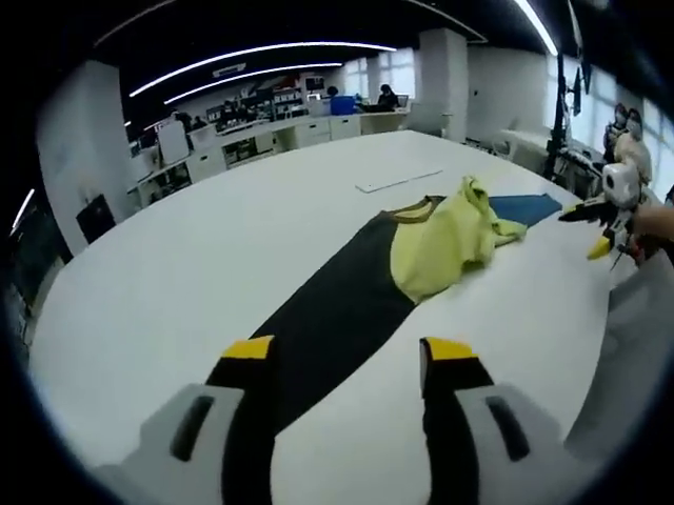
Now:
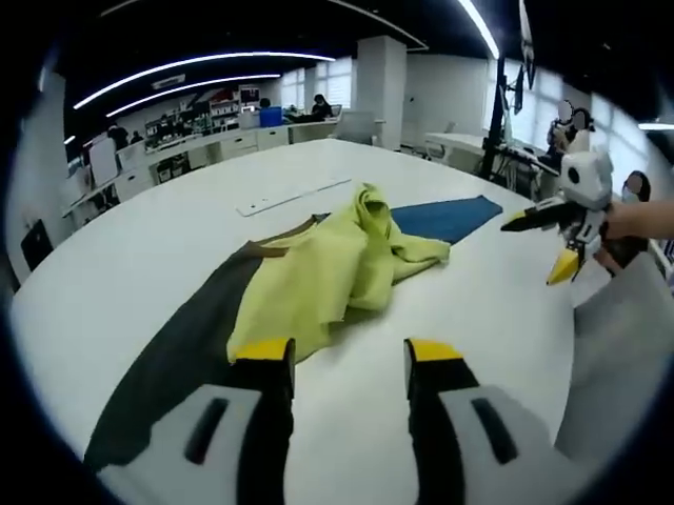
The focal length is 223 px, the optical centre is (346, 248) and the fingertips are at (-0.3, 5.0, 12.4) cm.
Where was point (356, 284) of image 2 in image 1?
[477, 243]
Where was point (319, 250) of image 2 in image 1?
[454, 218]
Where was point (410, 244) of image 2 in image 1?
[501, 223]
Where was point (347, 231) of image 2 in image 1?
[467, 207]
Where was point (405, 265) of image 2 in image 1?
[498, 237]
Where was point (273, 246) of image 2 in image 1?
[402, 216]
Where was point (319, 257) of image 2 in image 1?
[455, 222]
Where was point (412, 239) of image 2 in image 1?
[500, 220]
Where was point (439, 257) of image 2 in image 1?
[519, 234]
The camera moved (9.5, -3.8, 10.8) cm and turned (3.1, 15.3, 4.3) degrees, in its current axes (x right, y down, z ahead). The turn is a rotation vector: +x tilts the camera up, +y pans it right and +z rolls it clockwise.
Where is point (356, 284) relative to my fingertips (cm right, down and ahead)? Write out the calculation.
In image 1: (477, 243)
Lens distortion: too large to triangulate
Depth by eye ≈ 22.6 cm
Right of the camera = (x - centre x) · depth / focal length = (356 - 346) · 22.6 / 223 = 1.0 cm
Down from the camera = (y - centre y) · depth / focal length = (284 - 248) · 22.6 / 223 = 3.6 cm
Offset = (right, down, depth) - fingertips = (1.0, 3.6, 22.6) - (-0.3, 5.0, 12.4) = (1.3, -1.4, 10.2) cm
Between the fingers? no
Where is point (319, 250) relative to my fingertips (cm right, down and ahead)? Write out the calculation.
In image 1: (454, 218)
Lens distortion: too large to triangulate
Depth by eye ≈ 20.0 cm
Right of the camera = (x - centre x) · depth / focal length = (319 - 346) · 20.0 / 223 = -2.4 cm
Down from the camera = (y - centre y) · depth / focal length = (250 - 248) · 20.0 / 223 = 0.2 cm
Offset = (right, down, depth) - fingertips = (-2.4, 0.2, 20.0) - (-0.3, 5.0, 12.4) = (-2.1, -4.8, 7.6) cm
Between the fingers? no
